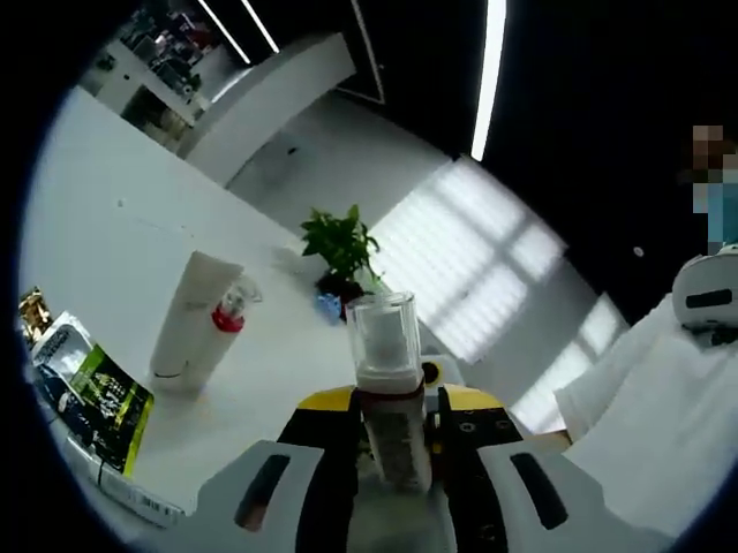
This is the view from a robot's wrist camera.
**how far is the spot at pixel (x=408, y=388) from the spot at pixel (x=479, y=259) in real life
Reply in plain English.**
Roughly 2.38 m.

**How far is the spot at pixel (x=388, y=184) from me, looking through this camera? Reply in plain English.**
2.50 m, roughly.

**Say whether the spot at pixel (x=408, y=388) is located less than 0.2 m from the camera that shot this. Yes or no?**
yes

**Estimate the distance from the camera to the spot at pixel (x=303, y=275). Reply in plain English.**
It's roughly 1.04 m from the lens.

